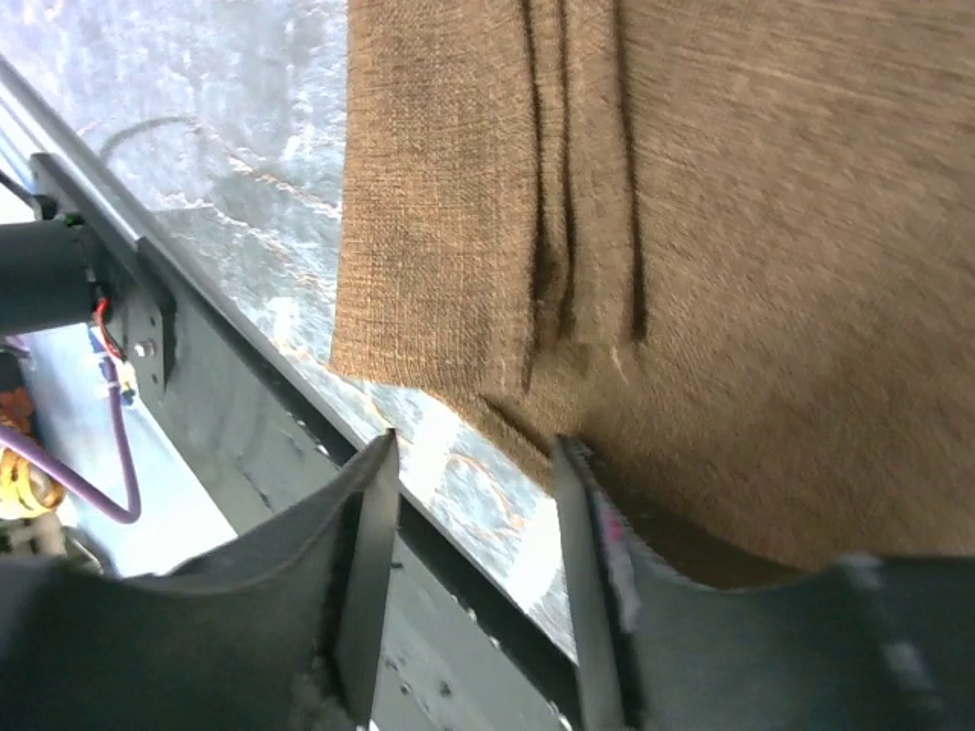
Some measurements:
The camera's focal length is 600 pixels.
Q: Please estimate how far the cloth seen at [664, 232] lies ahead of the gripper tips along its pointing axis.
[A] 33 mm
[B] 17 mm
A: B
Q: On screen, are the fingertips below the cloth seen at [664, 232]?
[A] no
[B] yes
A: B
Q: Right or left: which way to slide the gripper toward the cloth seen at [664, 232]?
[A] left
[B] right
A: B
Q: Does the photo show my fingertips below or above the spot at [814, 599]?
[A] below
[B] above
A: B
